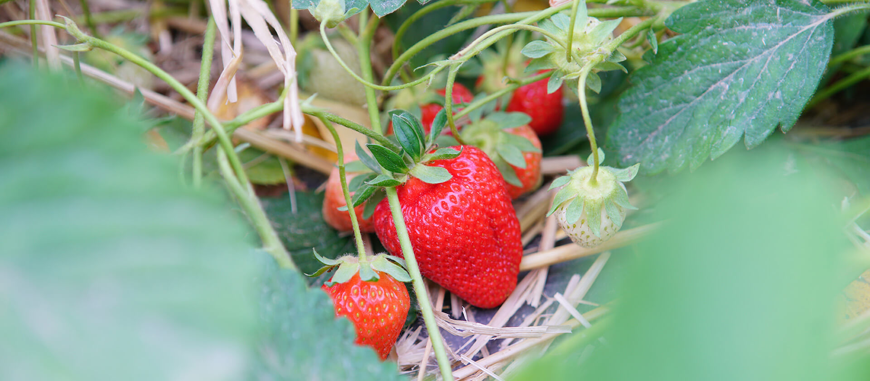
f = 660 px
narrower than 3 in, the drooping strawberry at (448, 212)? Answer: yes
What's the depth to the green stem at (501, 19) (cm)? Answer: 16.0 cm
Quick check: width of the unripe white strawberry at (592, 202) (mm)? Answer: 18 mm
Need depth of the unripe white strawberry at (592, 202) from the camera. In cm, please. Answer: 15.0 cm
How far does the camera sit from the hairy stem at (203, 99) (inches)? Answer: 6.2 in
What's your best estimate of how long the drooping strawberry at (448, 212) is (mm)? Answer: 52 mm
